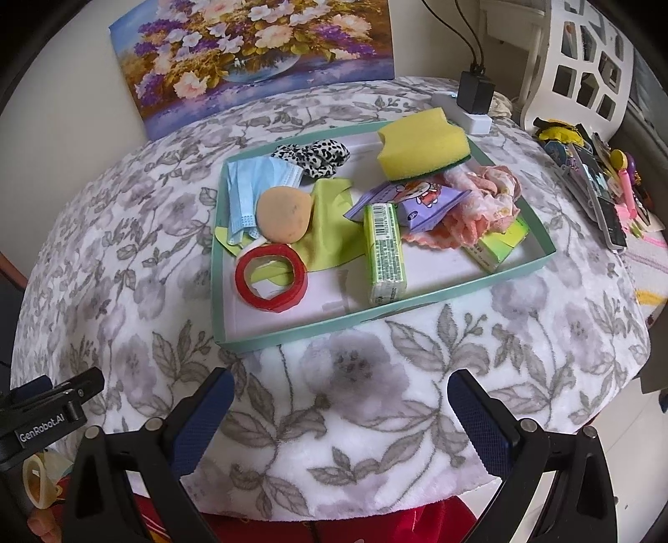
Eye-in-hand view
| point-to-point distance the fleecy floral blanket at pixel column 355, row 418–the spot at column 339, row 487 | 2.0 inches |
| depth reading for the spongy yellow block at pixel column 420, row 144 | 6.7 inches |
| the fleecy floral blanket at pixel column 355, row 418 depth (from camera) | 6.3 inches |
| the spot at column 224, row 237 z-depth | 8.2 inches |
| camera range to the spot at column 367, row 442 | 5.9 inches |
